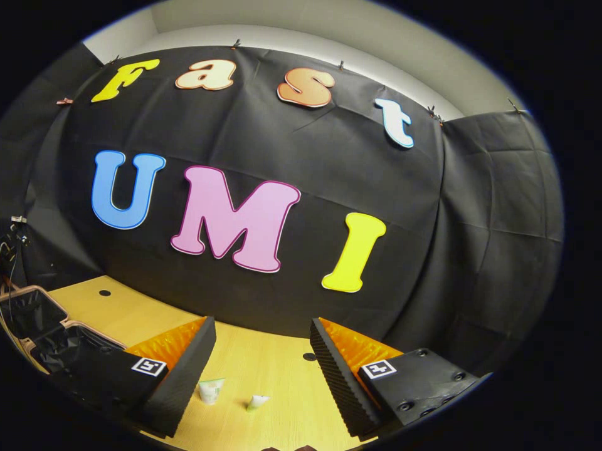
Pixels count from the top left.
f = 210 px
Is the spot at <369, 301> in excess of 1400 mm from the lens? no
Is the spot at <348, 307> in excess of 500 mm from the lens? yes
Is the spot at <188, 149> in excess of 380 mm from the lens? yes
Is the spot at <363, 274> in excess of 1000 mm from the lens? no
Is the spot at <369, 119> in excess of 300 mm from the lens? yes
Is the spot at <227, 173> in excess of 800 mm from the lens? no
